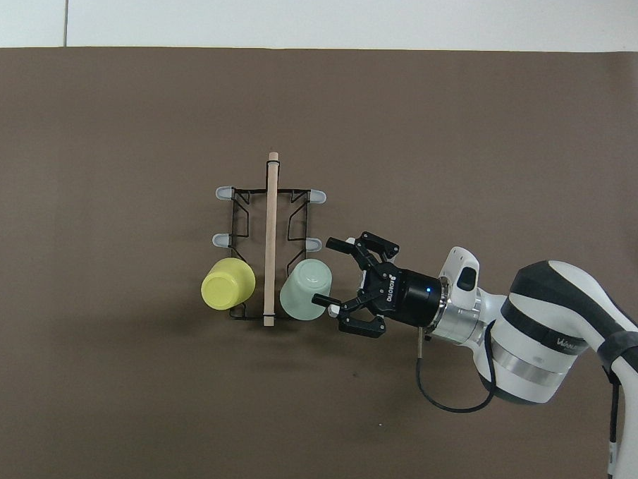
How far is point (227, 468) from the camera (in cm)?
81.6
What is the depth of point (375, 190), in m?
0.874
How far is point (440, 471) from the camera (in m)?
0.814
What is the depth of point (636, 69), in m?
0.889
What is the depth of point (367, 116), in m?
0.885
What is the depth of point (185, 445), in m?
0.818
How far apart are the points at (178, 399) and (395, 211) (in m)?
0.507
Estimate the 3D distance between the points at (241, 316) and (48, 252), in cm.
35.9
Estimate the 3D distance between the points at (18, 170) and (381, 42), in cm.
70.9
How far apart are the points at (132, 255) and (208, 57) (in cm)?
39.1
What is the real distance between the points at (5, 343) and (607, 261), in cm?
106.2
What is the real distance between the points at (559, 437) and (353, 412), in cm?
35.0
